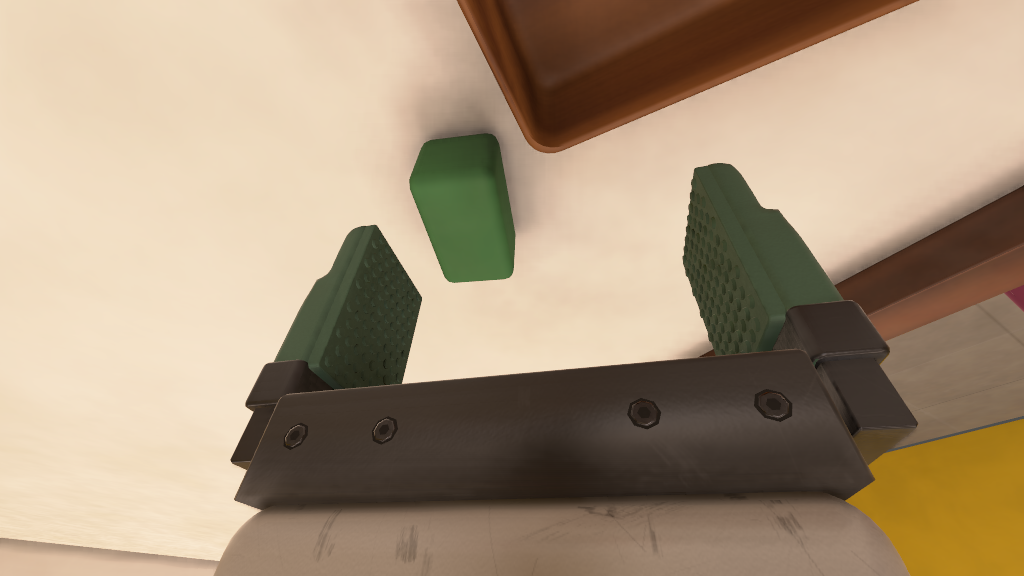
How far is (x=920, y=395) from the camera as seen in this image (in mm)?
2393

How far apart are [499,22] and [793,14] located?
95 mm

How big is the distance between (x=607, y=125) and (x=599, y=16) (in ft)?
0.181

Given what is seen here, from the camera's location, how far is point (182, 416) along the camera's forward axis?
47.8 centimetres

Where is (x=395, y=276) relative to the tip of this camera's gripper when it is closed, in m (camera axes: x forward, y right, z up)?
(0.003, -0.047, -0.011)

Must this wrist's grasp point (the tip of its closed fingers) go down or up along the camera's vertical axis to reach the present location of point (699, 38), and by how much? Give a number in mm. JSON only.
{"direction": "up", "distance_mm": 75}

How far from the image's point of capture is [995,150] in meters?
0.192

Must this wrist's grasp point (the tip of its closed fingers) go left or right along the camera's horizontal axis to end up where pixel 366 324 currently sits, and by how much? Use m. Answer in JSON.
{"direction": "left", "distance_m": 0.049}

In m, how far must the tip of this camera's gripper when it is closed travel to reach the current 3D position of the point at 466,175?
0.060

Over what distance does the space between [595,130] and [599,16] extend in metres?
0.056

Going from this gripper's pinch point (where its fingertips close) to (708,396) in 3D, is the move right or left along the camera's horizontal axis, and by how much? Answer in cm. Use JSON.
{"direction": "right", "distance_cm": 2.2}

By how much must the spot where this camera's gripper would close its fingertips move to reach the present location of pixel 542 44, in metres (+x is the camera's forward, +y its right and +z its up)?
(0.033, 0.005, 0.086)

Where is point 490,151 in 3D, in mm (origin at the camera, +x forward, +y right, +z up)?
(181, -10, 63)

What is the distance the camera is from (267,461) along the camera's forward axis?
0.070m

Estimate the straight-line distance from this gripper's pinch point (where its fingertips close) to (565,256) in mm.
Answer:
129

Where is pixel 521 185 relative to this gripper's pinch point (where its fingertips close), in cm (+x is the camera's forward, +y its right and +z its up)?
(8.7, -0.2, 4.2)

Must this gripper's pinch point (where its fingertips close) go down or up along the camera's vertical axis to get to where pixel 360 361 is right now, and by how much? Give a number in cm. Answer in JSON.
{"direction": "down", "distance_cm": 3.5}

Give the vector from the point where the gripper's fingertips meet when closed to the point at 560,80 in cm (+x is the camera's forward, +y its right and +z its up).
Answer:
(4.2, 1.4, 7.6)

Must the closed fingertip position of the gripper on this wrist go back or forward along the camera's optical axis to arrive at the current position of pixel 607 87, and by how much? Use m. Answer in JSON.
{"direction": "forward", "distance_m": 0.021}

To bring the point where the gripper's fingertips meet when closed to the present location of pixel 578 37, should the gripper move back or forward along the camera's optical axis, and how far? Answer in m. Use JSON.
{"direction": "forward", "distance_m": 0.031}
